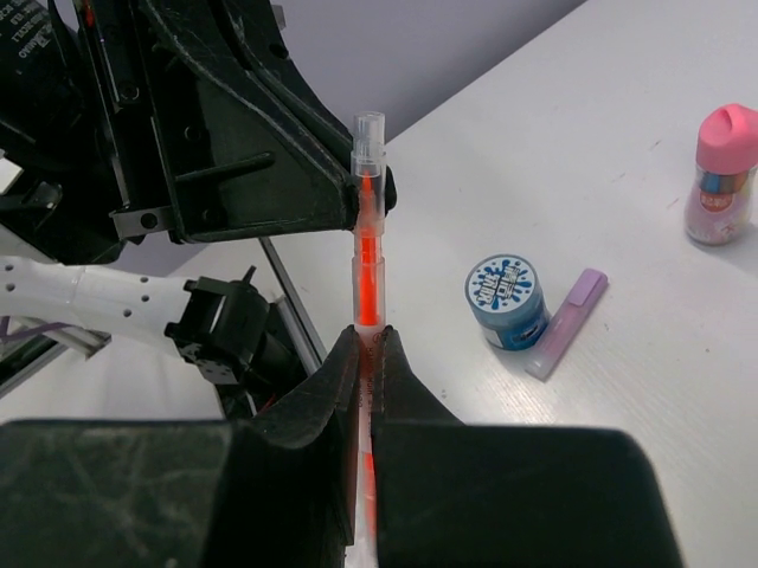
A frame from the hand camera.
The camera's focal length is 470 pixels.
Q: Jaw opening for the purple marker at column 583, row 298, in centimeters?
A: Best guess: 2.6 centimeters.
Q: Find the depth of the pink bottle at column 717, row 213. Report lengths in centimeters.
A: Maybe 38.5 centimeters.
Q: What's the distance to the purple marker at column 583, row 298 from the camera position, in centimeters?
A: 42.4 centimeters.
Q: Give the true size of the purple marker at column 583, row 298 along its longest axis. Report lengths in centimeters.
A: Roughly 11.6 centimeters.
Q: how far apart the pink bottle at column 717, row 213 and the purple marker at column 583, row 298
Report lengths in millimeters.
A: They're about 128 millimeters apart.
